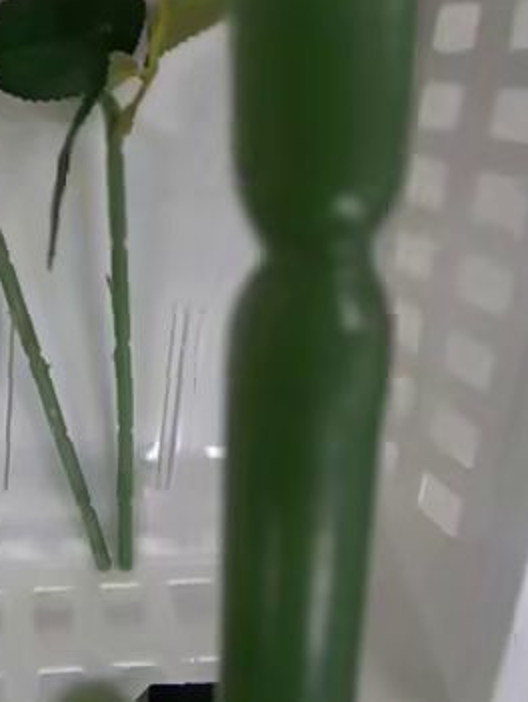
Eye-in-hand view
Pixel (139,45) sits 0.234 meters from the camera.
The distance separating pixel (77,465) and pixel (163,81) is roughly 0.137 meters.
Pixel (493,141) is at a depth of 0.234 meters.
Comparing pixel (143,71) with pixel (77,465), the object at greater depth is pixel (77,465).
Pixel (215,127) has a depth from the camera of 0.262 meters.
The scene depth at pixel (163,81) is 0.252 meters.
Pixel (215,127) and pixel (493,141) are 0.090 meters apart.
